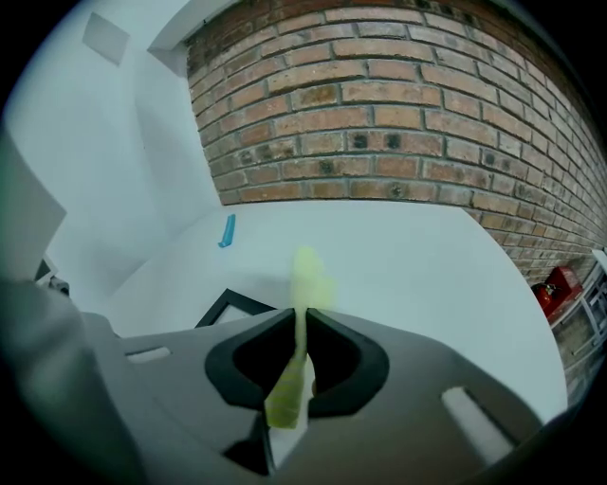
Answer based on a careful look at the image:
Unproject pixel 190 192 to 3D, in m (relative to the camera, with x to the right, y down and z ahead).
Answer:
(-0.379, -0.158, 0.395)

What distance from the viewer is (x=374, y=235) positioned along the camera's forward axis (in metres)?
0.223

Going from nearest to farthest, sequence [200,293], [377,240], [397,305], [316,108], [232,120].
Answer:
[397,305], [200,293], [377,240], [316,108], [232,120]

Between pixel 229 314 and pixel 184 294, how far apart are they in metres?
0.108

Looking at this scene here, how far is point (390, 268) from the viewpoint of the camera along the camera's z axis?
0.161 metres

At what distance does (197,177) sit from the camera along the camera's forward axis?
16.09 inches

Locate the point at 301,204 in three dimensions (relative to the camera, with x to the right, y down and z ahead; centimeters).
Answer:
(-0.3, -9.8, 38.4)

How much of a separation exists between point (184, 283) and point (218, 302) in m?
0.108

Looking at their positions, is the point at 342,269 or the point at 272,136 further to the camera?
the point at 272,136

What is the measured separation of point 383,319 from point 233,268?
20.9cm

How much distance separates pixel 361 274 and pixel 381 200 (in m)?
0.266

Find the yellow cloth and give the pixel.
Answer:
(305, 276)

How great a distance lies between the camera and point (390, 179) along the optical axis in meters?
0.303

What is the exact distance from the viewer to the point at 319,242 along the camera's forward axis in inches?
9.03

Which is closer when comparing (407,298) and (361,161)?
(407,298)

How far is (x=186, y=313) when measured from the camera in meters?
0.144

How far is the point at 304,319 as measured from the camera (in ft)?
0.336

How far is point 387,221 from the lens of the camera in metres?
0.253
